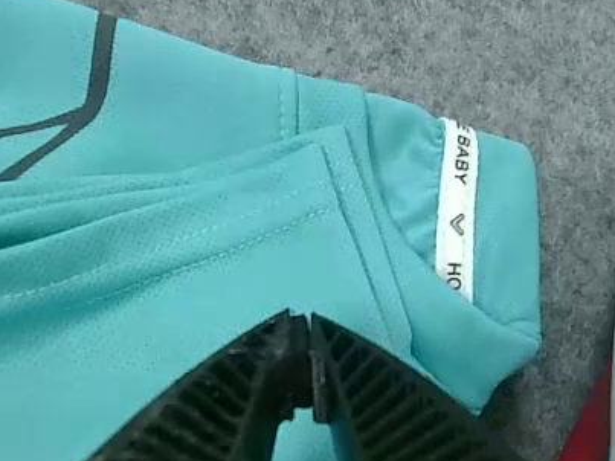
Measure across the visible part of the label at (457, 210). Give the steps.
True span: about 1.0 cm
Endpoints: (438, 209), (474, 211)
Apparent span = sqrt((474 - 438)^2 + (211 - 209)^2) = 36 px
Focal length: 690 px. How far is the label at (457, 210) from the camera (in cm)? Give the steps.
Distance from the camera = focal length * true span / apparent span = 690 * 1.0 / 36 = 19.2 cm
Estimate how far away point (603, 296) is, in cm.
21.2
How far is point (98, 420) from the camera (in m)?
0.151
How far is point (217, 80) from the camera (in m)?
0.175
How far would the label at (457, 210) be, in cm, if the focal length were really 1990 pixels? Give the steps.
Distance from the camera = focal length * true span / apparent span = 1990 * 1.0 / 36 = 55.3 cm
